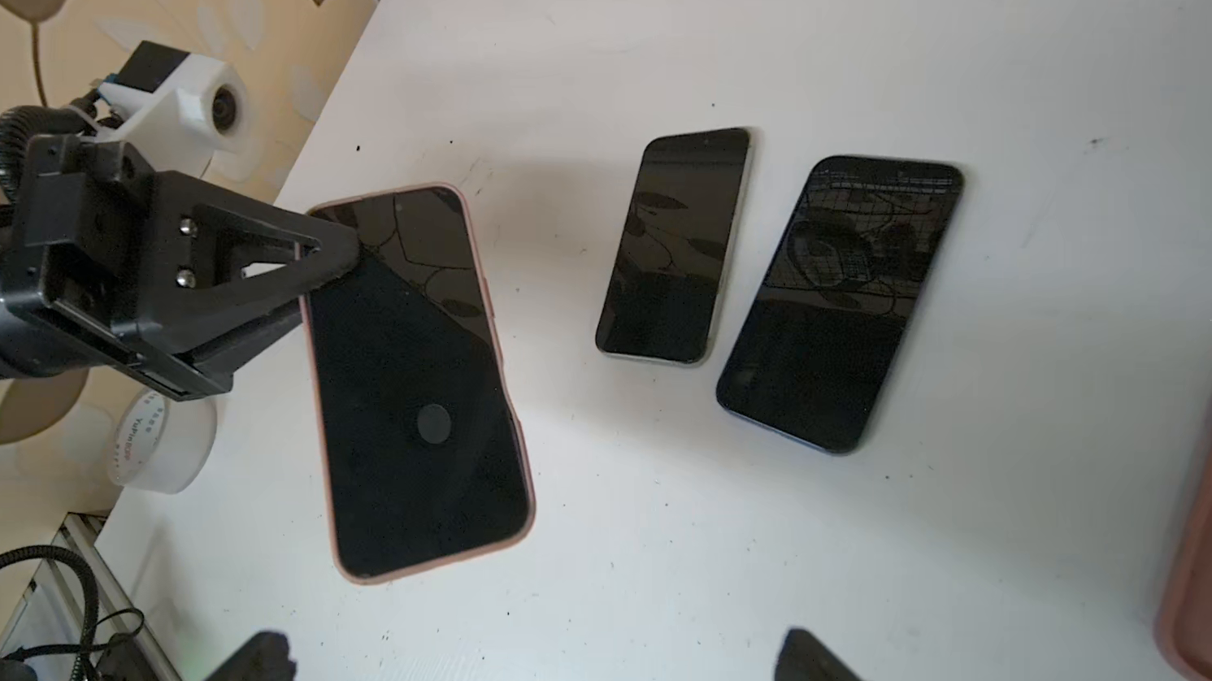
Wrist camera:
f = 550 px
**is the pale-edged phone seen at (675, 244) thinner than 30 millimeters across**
No

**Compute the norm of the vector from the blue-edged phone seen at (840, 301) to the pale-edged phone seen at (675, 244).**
97 millimeters

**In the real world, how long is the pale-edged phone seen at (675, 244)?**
145 millimeters

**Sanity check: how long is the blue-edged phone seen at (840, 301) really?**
147 millimeters

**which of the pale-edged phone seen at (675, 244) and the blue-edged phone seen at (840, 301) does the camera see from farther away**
The pale-edged phone

